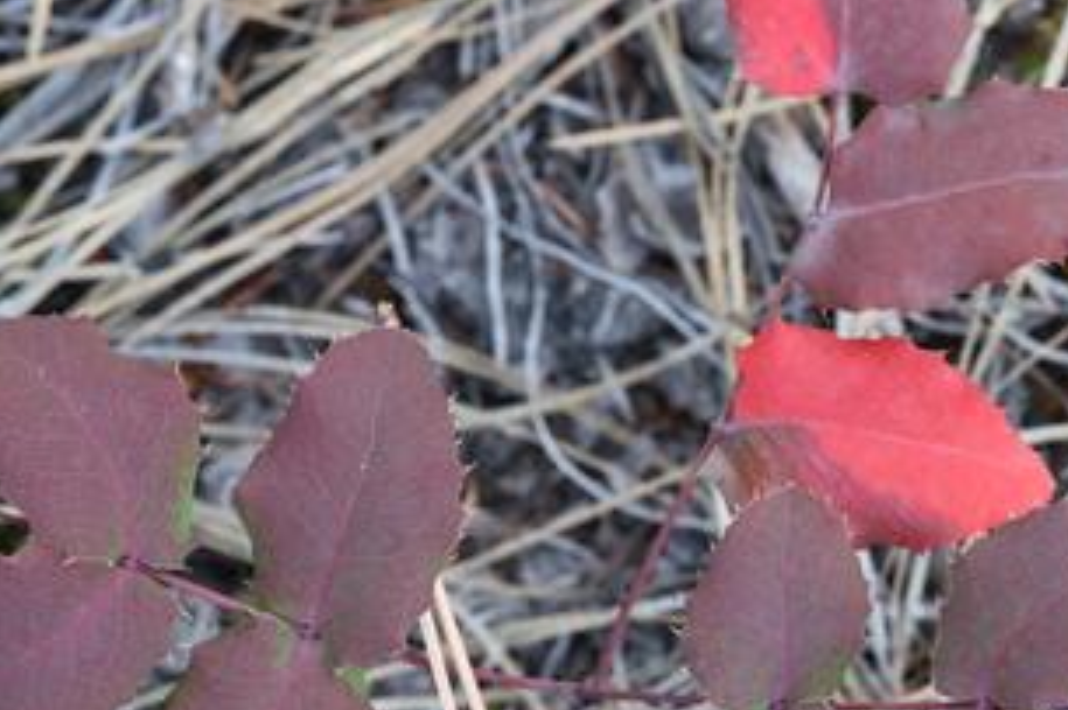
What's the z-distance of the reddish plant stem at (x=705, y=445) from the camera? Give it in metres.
0.371 metres

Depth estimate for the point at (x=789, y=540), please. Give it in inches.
13.4 inches

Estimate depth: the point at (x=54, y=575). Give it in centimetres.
34.2 centimetres

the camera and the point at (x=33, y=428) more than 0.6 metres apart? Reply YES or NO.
NO

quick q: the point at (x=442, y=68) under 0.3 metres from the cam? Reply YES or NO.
NO

